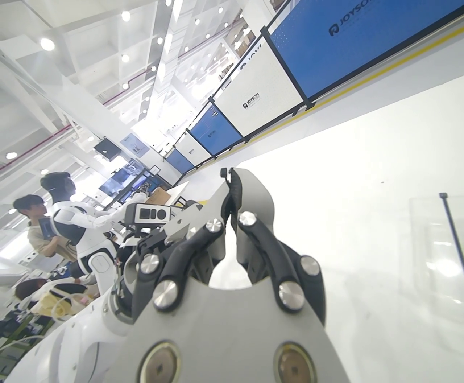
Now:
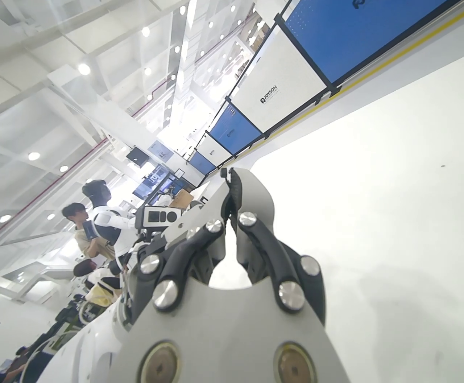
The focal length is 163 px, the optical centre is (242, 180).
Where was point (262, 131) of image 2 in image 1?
[243, 135]
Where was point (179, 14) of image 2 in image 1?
[164, 5]
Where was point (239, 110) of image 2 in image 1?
[221, 112]
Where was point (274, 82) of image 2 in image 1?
[257, 90]
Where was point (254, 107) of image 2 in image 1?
[237, 111]
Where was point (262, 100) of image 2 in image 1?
[245, 105]
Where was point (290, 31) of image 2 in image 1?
[274, 44]
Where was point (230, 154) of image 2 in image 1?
[210, 155]
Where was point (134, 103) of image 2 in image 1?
[106, 91]
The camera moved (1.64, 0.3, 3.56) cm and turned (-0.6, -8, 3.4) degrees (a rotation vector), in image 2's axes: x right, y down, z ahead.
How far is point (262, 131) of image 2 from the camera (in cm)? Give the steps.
Match in image 1: (243, 135)
Lens distortion: small
With the camera's turn undone = (243, 135) rotated by (0.6, 8, -3.4) degrees = (263, 132)
Disparity in x = 263 − 262 = 1 px, too small to triangulate
Depth by eye ≈ 299.3 cm
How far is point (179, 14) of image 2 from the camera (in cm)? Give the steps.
Match in image 1: (164, 5)
Lens distortion: small
With the camera's turn undone = (164, 5) rotated by (0.6, 8, -3.4) degrees = (180, 16)
Disparity in y = 16 − 14 = 2 px, too small to triangulate
Depth by eye ≈ 382.1 cm
